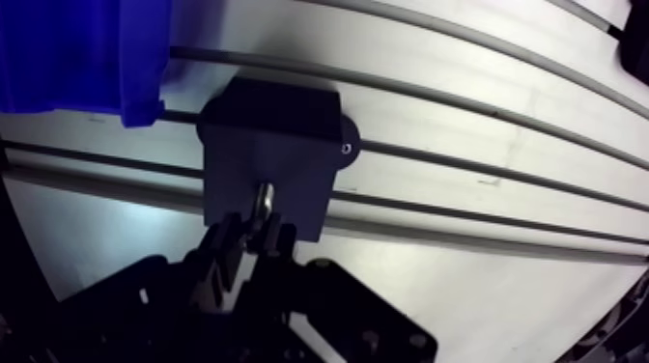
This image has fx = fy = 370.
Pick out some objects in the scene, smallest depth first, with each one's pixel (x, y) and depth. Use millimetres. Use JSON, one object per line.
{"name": "black plastic part", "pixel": [254, 133], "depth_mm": 189}
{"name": "blue plastic bin", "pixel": [104, 56], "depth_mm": 223}

